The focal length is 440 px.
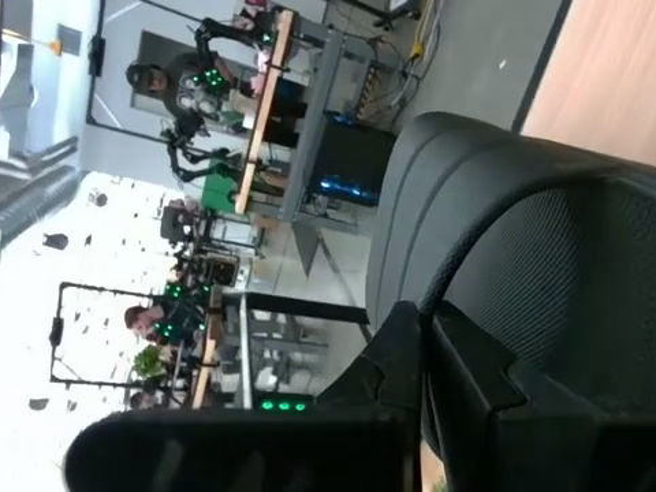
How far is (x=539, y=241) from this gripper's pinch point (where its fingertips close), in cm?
4.1

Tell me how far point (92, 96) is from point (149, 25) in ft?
2.215

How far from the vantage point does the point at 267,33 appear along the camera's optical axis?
3013 mm

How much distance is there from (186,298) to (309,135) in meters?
1.742

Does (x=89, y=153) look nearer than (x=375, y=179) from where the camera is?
No

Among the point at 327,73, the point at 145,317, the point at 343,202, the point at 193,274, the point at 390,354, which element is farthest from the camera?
the point at 193,274

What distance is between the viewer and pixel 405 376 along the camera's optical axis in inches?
2.66

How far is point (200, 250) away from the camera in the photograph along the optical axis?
4128mm

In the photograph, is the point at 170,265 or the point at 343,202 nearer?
the point at 343,202

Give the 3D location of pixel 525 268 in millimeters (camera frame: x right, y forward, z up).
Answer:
(54, 115, -6)

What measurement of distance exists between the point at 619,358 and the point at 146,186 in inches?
164.62

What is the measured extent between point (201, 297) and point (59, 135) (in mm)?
1623

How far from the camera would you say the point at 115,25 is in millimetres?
3313

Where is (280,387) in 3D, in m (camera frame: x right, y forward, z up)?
(-0.362, 3.534, -1.117)

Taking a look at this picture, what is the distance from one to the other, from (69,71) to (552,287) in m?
4.022

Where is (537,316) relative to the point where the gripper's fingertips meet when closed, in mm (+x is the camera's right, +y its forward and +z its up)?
(33, 3, 2)

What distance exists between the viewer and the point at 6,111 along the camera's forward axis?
342.6cm

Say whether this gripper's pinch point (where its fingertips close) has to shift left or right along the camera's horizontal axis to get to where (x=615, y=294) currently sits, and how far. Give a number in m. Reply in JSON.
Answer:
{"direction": "right", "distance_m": 0.048}

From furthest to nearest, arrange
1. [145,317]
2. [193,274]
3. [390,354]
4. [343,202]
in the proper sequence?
[193,274] > [145,317] > [343,202] > [390,354]

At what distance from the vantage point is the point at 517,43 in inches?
72.40

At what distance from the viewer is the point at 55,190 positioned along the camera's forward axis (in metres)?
3.764

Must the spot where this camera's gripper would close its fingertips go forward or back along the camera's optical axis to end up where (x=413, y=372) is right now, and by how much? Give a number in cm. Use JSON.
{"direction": "back", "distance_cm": 3.9}

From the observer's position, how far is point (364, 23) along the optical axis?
3.323 m

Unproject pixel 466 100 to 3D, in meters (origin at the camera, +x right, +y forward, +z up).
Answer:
(0.691, 2.140, 0.723)

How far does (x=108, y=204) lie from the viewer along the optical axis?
3871 mm

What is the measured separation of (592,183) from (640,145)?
4.42 inches

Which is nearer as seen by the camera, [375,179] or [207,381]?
[375,179]
